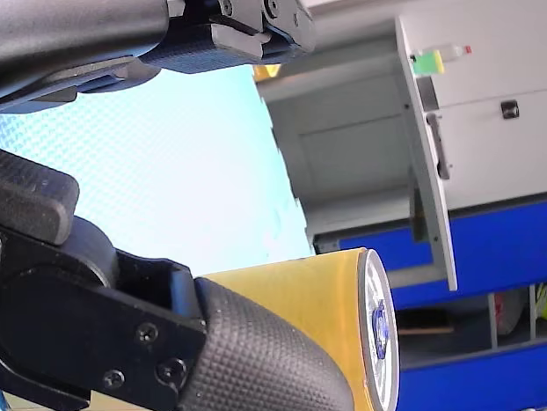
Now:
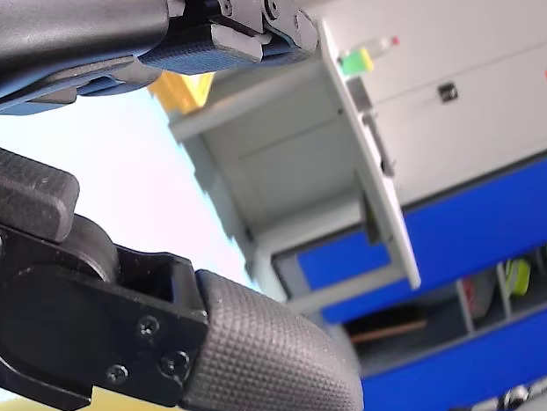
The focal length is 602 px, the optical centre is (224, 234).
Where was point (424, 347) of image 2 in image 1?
[447, 354]
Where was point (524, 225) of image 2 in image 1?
out of view
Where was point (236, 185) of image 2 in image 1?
[292, 161]
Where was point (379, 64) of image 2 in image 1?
[450, 69]
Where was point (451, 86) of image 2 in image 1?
[513, 105]
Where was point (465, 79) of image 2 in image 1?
[527, 100]
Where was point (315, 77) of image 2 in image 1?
[385, 69]
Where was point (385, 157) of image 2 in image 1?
[443, 159]
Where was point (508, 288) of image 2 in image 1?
[537, 310]
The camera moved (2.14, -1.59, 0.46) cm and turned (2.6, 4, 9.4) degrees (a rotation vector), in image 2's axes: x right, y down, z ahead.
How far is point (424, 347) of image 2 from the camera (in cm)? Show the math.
Match in image 1: (447, 354)
Lens distortion: too large to triangulate
Depth ≈ 330.9 cm
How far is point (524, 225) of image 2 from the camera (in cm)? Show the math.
Match in image 1: out of view, so can't triangulate
Depth ≈ 273.9 cm
